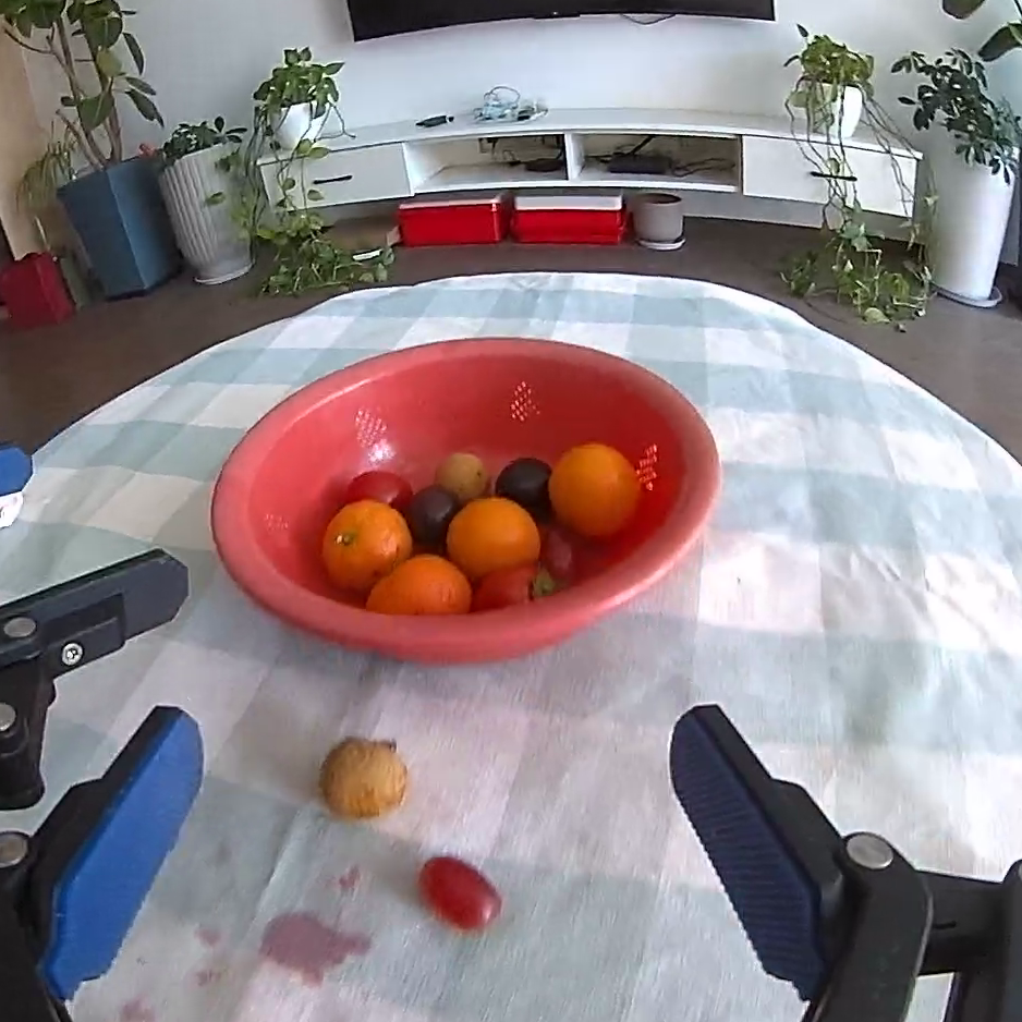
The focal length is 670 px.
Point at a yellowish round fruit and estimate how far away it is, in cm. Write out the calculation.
Position in the image: (362, 777)
Edge pixels: (319, 776), (409, 781)
Apparent span = √((409 − 319)² + (781 − 776)²) = 90 px
True span ≈ 2.8 cm
Distance = focal length × true span ÷ apparent span = 670 × 2.8 ÷ 90 = 20.8 cm
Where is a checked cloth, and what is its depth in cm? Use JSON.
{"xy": [922, 605], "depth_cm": 22.4}
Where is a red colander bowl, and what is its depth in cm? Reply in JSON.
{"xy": [257, 486], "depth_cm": 26.7}
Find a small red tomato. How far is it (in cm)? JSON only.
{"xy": [459, 891], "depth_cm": 16.9}
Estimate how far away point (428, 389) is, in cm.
32.7
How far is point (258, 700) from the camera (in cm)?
24.7
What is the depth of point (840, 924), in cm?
5.9
